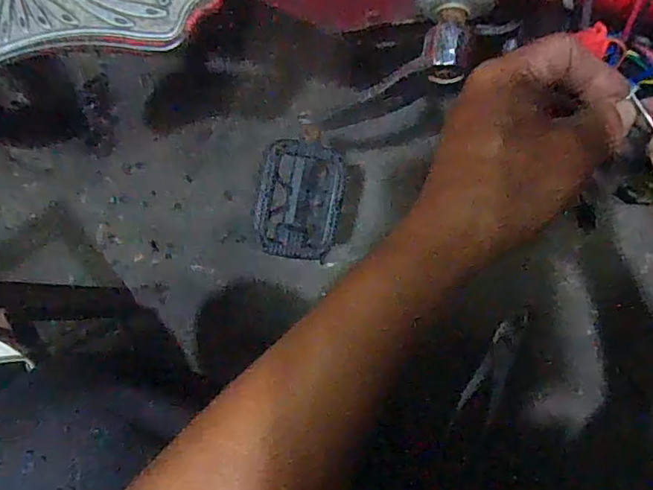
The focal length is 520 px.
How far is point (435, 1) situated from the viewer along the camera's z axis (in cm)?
29.6

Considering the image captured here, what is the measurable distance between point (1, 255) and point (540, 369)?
712mm

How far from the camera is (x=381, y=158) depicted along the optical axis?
0.425m

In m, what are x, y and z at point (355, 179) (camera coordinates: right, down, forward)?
(0.024, -0.054, 0.428)

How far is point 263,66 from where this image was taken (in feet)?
2.104

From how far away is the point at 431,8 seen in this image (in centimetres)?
30.0

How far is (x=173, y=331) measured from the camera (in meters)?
0.642

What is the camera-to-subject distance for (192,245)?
651 mm

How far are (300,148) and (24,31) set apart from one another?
19.9 centimetres

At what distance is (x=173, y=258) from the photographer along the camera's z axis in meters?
0.649

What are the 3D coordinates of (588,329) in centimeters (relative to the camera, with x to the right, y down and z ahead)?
(27.9, 9.0, 55.2)

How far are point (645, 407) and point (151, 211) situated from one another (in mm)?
602

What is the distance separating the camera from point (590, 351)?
0.548 metres

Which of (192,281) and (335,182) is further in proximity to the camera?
(192,281)

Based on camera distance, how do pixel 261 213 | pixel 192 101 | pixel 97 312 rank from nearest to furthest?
pixel 261 213 → pixel 97 312 → pixel 192 101

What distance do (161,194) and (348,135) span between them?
33.8 centimetres

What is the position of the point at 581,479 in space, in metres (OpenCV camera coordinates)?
(0.254, 0.234, 0.518)

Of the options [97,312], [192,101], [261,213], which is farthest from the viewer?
[192,101]

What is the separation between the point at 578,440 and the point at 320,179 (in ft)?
1.250

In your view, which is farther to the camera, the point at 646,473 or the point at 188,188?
the point at 188,188

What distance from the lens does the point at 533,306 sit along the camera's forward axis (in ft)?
1.849

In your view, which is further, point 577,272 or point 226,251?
point 226,251

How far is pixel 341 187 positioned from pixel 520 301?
0.870 ft
